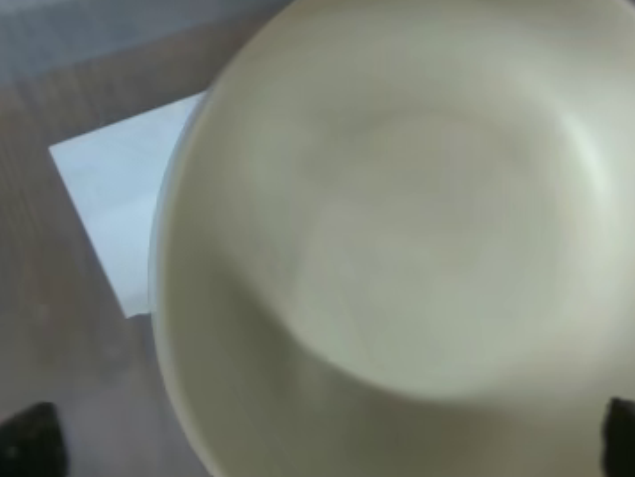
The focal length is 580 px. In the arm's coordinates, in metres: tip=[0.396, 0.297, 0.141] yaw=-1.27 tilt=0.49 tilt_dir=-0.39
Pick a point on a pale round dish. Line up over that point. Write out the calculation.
Pale round dish: pixel (443, 237)
Going straight down, the gripper lands at: (223, 312)
Offset right in the picture ~ 0.093 m
Offset up in the picture ~ 0.022 m
Picture right, in the arm's axes = (cos(yaw), sin(yaw)) = (cos(-1.27), sin(-1.27)) = (0.296, -0.955)
Picture up, in the arm's axes = (-sin(yaw), cos(yaw)) = (0.955, 0.296)
Move = offset right * picture right + offset up * picture up = 0.093 * (0.296, -0.955) + 0.022 * (0.955, 0.296) = (0.049, -0.082) m
New position = tip + move = (0.396, 0.297) + (0.049, -0.082) = (0.445, 0.215) m
Distance to move = sqrt(0.049**2 + (-0.082)**2) = 0.096 m
Lined up before moving (within 0.02 m)? 0.096 >= 0.02, so no
